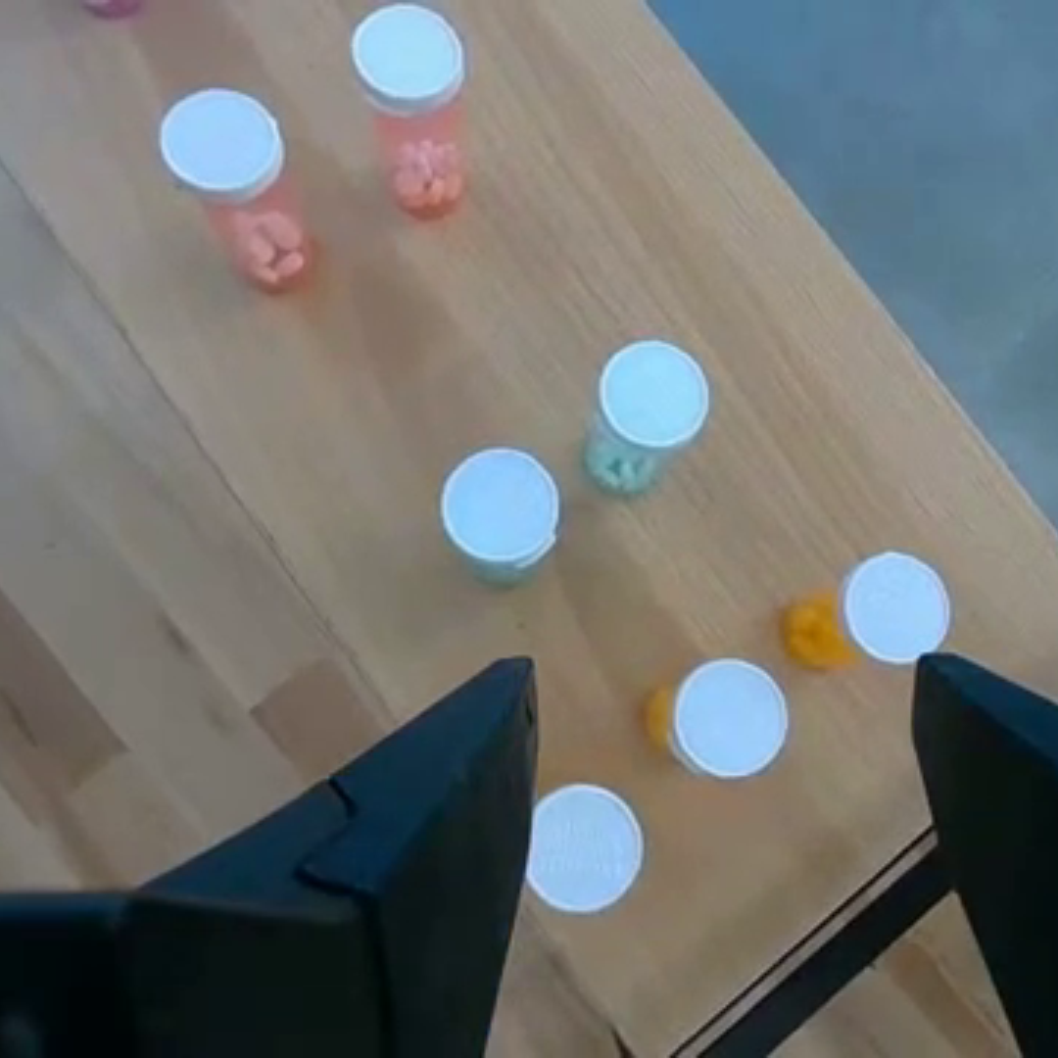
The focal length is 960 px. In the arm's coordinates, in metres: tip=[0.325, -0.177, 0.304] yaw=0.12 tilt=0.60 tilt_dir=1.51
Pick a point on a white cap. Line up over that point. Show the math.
White cap: pixel (589, 839)
Spot straight below the gripper: (615, 729)
Gap right in the image ≈ -0.011 m
Gap up in the image ≈ -0.025 m
Image right, in the arm's axes = (cos(yaw), sin(yaw)) = (cos(0.12), sin(0.12)) = (0.993, 0.120)
Image up, in the arm's axes = (-sin(yaw), cos(yaw)) = (-0.120, 0.993)
Move = gap right · image right + gap up · image up = -0.011 · (0.993, 0.120) + (-0.025) · (-0.120, 0.993) = (-0.008, -0.026) m
New position = tip + move = (0.325, -0.177) + (-0.008, -0.026) = (0.317, -0.203) m
Length of the move = √((-0.008)² + (-0.026)²) = 0.027 m
Lined up before moving (within 0.02 m)? 0.027 ≥ 0.02, so no
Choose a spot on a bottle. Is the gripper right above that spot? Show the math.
Bottle: pixel (224, 148)
Spot straight below the gripper: (615, 729)
Gap right in the image ≈ -0.099 m
Gap up in the image ≈ 0.130 m
Image right, in the arm's axes = (cos(yaw), sin(yaw)) = (cos(0.12), sin(0.12)) = (0.993, 0.120)
Image up, in the arm's axes = (-sin(yaw), cos(yaw)) = (-0.120, 0.993)
Move = gap right · image right + gap up · image up = -0.099 · (0.993, 0.120) + 0.130 · (-0.120, 0.993) = (-0.114, 0.117) m
New position = tip + move = (0.325, -0.177) + (-0.114, 0.117) = (0.211, -0.060) m
Length of the move = √((-0.114)² + 0.117²) = 0.163 m
Lined up (within 0.02 m)? 0.163 ≥ 0.02, so no
